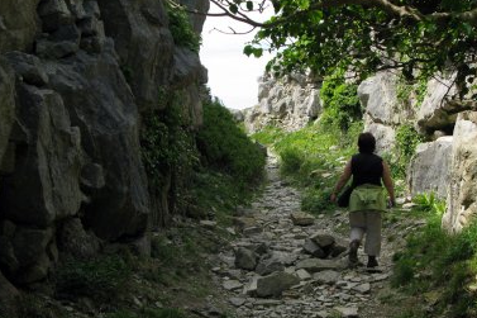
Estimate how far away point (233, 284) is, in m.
11.008
